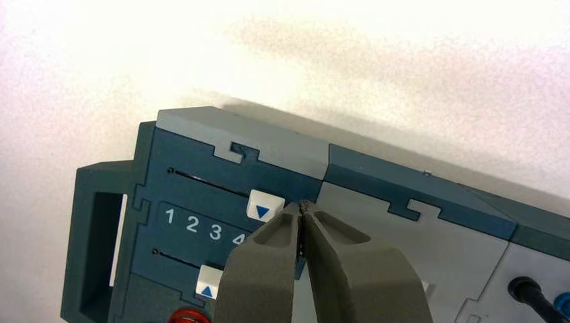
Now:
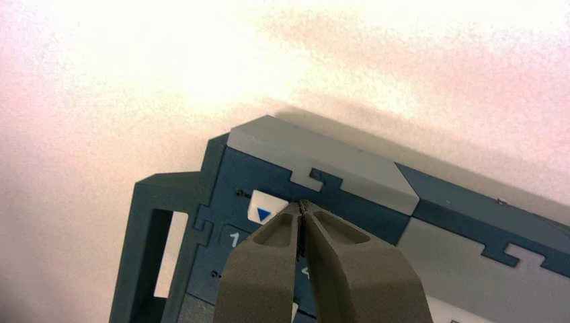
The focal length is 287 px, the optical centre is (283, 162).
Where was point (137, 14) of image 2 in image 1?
[88, 20]
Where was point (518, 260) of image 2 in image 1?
[419, 214]
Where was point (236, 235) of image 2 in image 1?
[171, 211]
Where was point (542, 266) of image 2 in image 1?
[439, 217]
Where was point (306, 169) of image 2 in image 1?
[226, 144]
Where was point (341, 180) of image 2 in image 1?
[259, 152]
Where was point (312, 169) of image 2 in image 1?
[232, 143]
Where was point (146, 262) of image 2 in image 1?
[94, 247]
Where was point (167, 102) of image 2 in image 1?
[121, 101]
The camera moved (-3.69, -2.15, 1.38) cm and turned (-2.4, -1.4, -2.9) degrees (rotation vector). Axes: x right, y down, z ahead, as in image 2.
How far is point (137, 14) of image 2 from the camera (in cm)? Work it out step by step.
In image 1: (88, 20)
Lens distortion: small
With the camera's turn undone = (88, 20) rotated by (2.4, 1.4, 2.9) degrees = (102, -3)
Shift in x = 102 - 137 = -35 px
Pixels from centre = 102 - 283 = -181 px
Depth = (focal length * move right - pixels from centre * move ahead) / shift = (287 * (-3.69) - (-181) * 1.38) / (-35) = (-1059.03 - (-249.78)) / (-35) = -809.25 / (-35) = 23.1 cm
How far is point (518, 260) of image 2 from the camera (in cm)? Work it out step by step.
In image 1: (419, 214)
Lens distortion: small
With the camera's turn undone = (419, 214) rotated by (2.4, 1.4, 2.9) degrees = (424, 209)
Shift in x = 424 - 518 = -94 px
Pixels from centre = 424 - 283 = 141 px
Depth = (focal length * move right - pixels from centre * move ahead) / shift = (287 * (-3.69) - 141 * 1.38) / (-94) = (-1059.03 - 194.58) / (-94) = -1253.61 / (-94) = 13.3 cm
